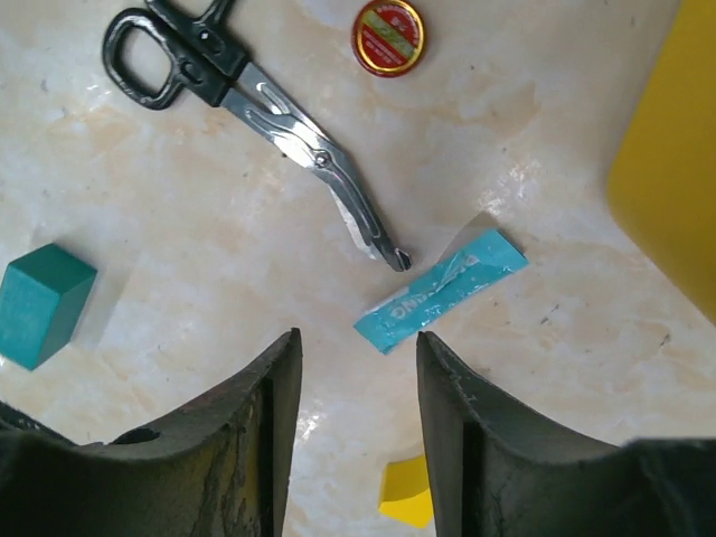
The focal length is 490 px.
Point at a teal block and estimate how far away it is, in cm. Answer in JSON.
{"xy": [49, 279], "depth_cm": 20.5}
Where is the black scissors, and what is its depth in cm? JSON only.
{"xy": [215, 72], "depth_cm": 17.8}
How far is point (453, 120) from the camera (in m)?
0.180
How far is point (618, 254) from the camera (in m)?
0.193
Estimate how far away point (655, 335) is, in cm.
20.6
